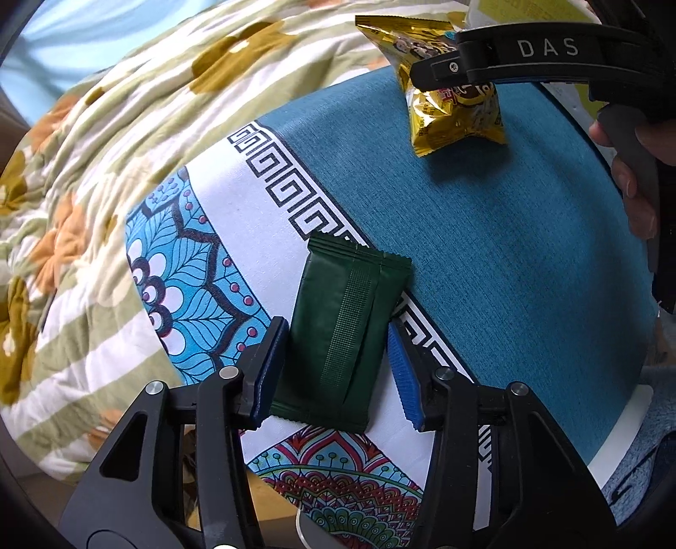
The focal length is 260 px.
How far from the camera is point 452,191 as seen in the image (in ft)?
0.456

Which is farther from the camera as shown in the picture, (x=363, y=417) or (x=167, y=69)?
(x=167, y=69)

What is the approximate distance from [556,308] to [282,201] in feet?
0.601

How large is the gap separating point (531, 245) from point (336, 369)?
0.138 m

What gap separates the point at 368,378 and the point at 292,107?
0.181 m

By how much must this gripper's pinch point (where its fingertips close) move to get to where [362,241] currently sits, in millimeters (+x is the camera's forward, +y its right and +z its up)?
(1, 13, 43)

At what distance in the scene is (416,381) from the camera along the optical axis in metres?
0.069

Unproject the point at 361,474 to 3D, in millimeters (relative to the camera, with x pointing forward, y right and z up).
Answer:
(102, 12, -115)

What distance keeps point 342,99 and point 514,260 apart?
6.07 inches

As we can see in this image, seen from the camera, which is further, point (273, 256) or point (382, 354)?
point (273, 256)

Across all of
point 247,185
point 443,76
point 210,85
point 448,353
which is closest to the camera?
point 443,76

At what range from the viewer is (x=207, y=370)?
113 millimetres

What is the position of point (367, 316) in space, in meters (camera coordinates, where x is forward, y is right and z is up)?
(0.103, 0.012, -0.024)

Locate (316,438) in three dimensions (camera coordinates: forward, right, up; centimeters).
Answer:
(10.8, -1.1, -9.1)

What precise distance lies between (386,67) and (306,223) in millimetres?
164

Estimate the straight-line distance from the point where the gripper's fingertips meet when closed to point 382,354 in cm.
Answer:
3.2

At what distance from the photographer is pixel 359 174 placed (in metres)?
0.141

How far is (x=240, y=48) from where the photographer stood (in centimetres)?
39.2

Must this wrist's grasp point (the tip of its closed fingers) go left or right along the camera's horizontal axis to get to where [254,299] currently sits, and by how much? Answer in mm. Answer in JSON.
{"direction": "left", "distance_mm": 41}

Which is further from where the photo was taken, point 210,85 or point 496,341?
point 210,85

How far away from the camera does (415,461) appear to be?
10.4cm

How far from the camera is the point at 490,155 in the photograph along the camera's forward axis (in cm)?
14.6

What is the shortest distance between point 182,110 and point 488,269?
1.747ft

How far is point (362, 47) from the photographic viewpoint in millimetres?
391

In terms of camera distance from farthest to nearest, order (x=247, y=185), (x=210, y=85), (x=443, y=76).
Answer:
(x=210, y=85)
(x=247, y=185)
(x=443, y=76)

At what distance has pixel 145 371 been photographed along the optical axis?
292mm

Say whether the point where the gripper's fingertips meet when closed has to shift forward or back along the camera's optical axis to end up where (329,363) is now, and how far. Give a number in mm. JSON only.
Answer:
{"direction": "back", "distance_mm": 31}
